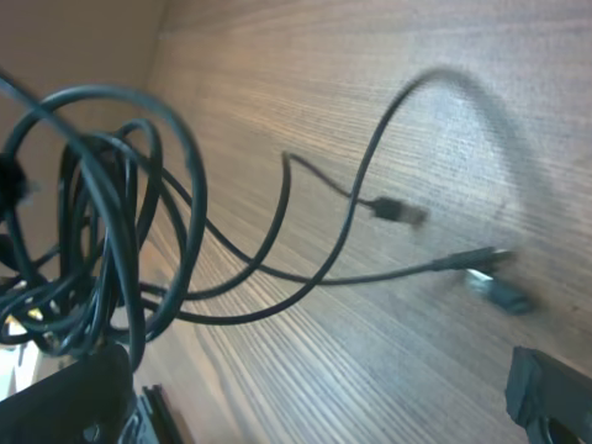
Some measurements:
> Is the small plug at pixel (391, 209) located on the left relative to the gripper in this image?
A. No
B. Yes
A
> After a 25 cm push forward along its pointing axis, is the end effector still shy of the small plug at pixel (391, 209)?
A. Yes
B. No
B
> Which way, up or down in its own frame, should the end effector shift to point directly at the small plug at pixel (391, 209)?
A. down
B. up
A
